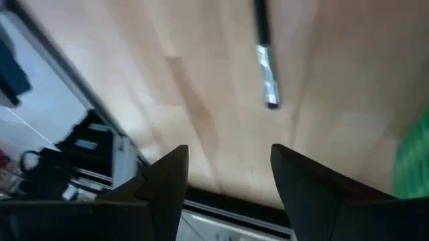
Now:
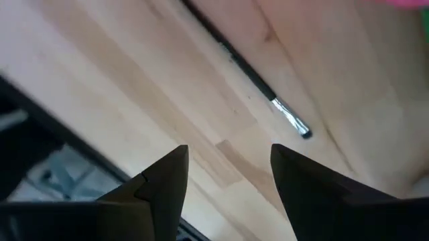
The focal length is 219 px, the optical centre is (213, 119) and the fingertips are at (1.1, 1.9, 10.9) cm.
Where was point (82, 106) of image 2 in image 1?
out of view
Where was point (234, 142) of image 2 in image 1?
[190, 67]
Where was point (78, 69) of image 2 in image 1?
out of view
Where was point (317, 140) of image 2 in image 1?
[280, 114]
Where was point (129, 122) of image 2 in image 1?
out of view
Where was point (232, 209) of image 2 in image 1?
[159, 124]
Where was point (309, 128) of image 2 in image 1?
[281, 100]
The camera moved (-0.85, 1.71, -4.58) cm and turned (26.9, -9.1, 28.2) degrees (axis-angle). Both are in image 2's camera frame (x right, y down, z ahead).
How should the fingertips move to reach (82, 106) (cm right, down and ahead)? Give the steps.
Same point in image 1: out of view, so can't triangulate
Depth by eye ≈ 18.3 cm
Right of the camera = (x − centre x) × depth ÷ focal length = (82 − 213) × 18.3 ÷ 219 = -10.9 cm
Down from the camera = (y − centre y) × depth ÷ focal length = (106 − 119) × 18.3 ÷ 219 = -1.1 cm
Offset = (right, down, depth) − fingertips = (-10.9, -1.1, 18.3) − (1.1, 1.9, 10.9) = (-12.0, -3.0, 7.4) cm
Would the fingertips close on that exact spot? no
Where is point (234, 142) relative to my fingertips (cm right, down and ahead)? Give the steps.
Same point in image 1: (190, 67)
Lens distortion: small
With the camera's turn undone = (190, 67) rotated by (-26.9, 9.1, -28.2) degrees = (228, 176)
Parallax in y = 176 − 142 = 34 px
Pixels from centre = 176 − 119 = 57 px
Depth = (focal length × move down − pixels from centre × move ahead) ÷ parallax = (219 × 1.71 − 57 × (-4.58)) ÷ 34 = (374.49 − (-261.06)) ÷ 34 = 635.55 ÷ 34 = 18.7 cm
Right of the camera = (x − centre x) × depth ÷ focal length = (234 − 213) × 18.7 ÷ 219 = 1.8 cm
Down from the camera = (y − centre y) × depth ÷ focal length = (142 − 119) × 18.7 ÷ 219 = 2.0 cm
Offset = (right, down, depth) − fingertips = (1.8, 2.0, 18.7) − (1.1, 1.9, 10.9) = (0.7, 0.1, 7.8) cm
Would the fingertips close on that exact spot? no
